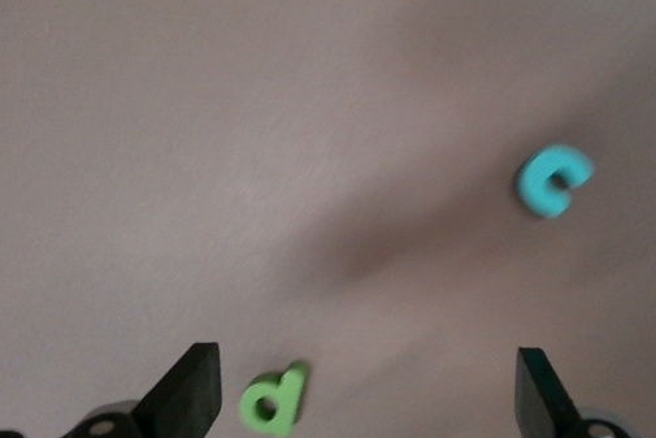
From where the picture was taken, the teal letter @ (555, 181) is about 0.199 m away.
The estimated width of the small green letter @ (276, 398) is 0.024 m.
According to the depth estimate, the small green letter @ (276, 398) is 0.214 m from the camera.
